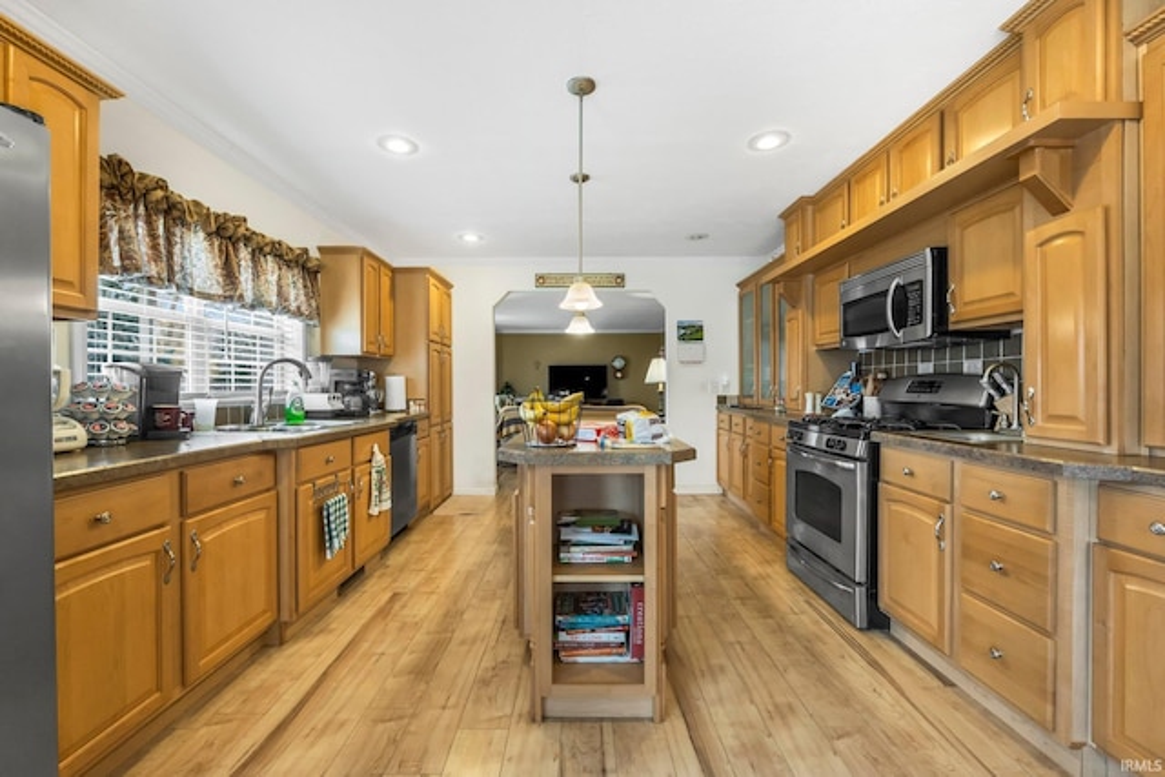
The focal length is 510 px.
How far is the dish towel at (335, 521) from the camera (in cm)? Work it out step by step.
Opposite edges: (332, 496), (334, 557)
Physical size ≈ 29.4 cm
Apparent size = √((334 - 332)² + (557 - 496)²) = 61 px
Depth = focal length × physical size / apparent size = 510 × 29.4 / 61 = 245.8 cm
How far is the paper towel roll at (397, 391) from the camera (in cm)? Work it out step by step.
Opposite edges: (396, 374), (395, 412)
Physical size ≈ 31.4 cm
Apparent size = √((396 - 395)² + (412 - 374)²) = 38 px
Depth = focal length × physical size / apparent size = 510 × 31.4 / 38 = 421.4 cm
